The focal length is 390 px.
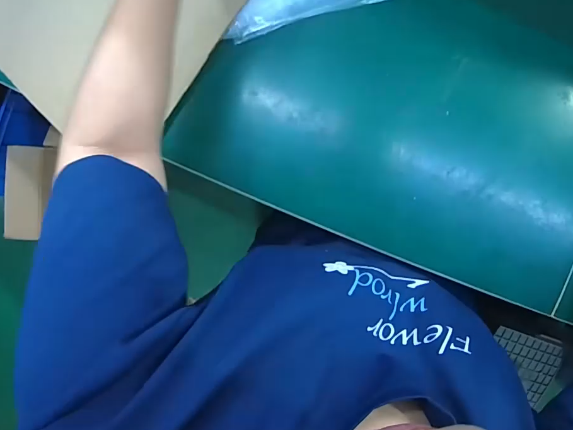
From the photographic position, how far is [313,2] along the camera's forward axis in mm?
353

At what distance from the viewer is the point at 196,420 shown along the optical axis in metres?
0.163

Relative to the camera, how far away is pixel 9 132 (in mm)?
1013

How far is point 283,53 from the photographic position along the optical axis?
36.3 cm

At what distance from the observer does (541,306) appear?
34.9cm

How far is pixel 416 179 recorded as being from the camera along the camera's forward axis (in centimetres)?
35.9

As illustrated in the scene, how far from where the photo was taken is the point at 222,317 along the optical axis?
8.40 inches

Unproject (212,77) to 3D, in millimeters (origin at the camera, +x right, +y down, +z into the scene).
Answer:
(-75, -140, 374)

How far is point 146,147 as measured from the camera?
0.286m

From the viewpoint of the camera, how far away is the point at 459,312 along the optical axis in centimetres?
29.3
